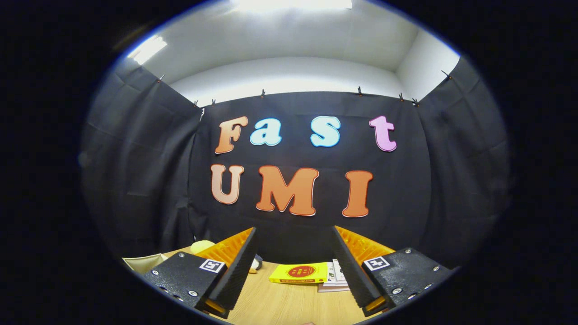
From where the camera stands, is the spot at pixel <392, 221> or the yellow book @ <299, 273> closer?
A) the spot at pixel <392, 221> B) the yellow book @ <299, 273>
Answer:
B
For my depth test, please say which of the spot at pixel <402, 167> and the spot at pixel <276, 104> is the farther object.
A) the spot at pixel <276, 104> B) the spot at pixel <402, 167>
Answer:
A
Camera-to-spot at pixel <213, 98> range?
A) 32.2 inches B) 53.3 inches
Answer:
B
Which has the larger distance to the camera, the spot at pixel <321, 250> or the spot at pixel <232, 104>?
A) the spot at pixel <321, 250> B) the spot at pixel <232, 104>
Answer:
B
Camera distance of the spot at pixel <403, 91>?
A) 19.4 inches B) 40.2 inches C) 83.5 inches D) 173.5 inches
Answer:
B
